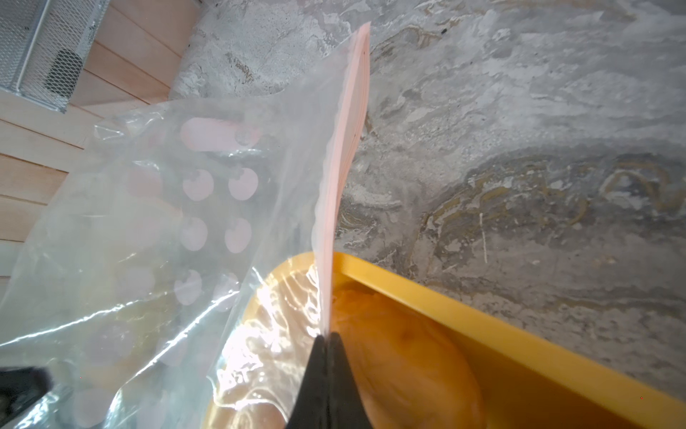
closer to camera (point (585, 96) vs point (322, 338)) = point (322, 338)
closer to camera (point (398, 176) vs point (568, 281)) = point (568, 281)
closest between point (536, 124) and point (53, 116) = point (536, 124)
